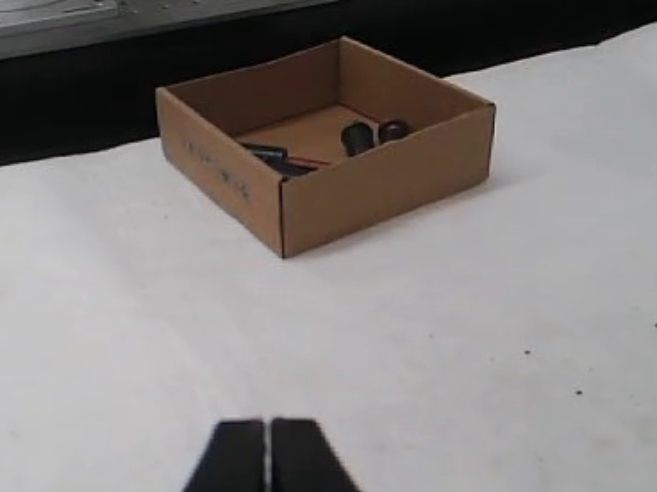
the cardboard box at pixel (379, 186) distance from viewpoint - 19.4 in
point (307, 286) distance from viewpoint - 18.0 in
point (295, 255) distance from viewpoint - 18.9 in
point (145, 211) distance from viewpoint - 20.5 in
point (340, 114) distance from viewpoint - 24.5 in
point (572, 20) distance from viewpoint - 30.7 in
